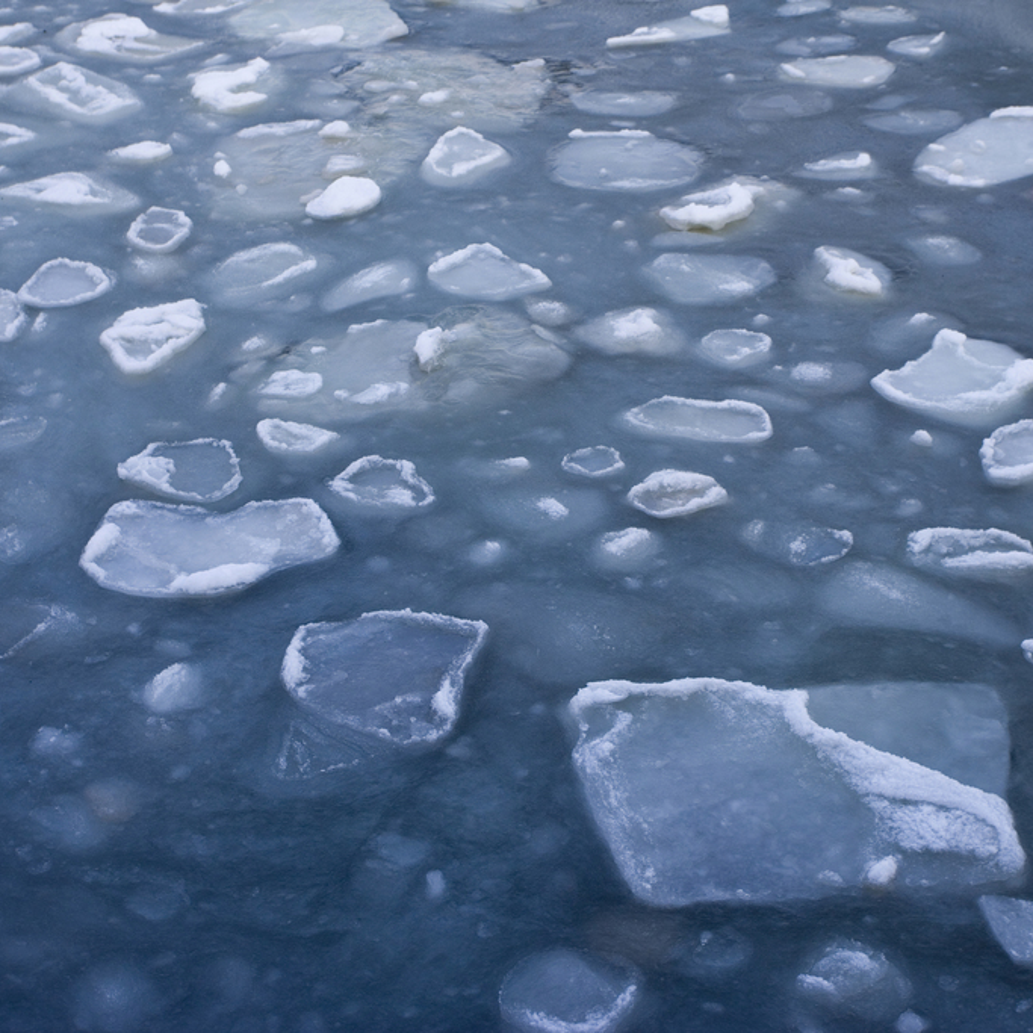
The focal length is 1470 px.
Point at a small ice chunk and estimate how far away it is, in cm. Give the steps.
Pixel: (203, 545)
Edge pixels: (79, 561), (336, 536)
Span in the image = √((336 - 79)² + (561 - 536)²) = 258 px
Real span ≈ 44.6 cm
Distance = focal length · real span / span in the image = 1470 · 44.6 / 258 = 254.1 cm
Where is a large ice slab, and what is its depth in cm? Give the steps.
Pixel: (772, 799)
Edge pixels: (573, 756), (1023, 855)
Span in the image = √((1023 - 573)² + (855 - 756)²) = 461 px
Real span ≈ 65.6 cm
Distance = focal length · real span / span in the image = 1470 · 65.6 / 461 = 209.2 cm
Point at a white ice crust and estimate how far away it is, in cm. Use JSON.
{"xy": [1015, 144], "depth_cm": 389.3}
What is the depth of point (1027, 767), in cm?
214.6
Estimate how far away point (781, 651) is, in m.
2.327
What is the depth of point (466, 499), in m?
2.636
